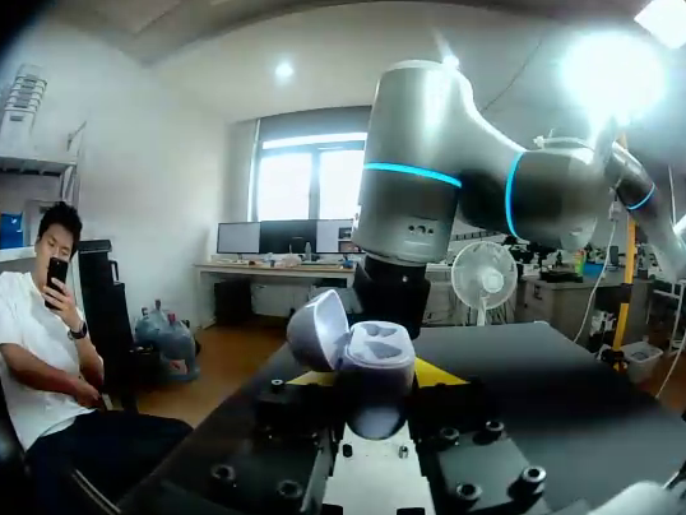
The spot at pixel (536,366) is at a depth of 1.2 ft.
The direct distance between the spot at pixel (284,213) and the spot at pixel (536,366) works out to 9.9 ft.
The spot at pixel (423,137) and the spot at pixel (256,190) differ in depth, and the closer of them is the spot at pixel (423,137).
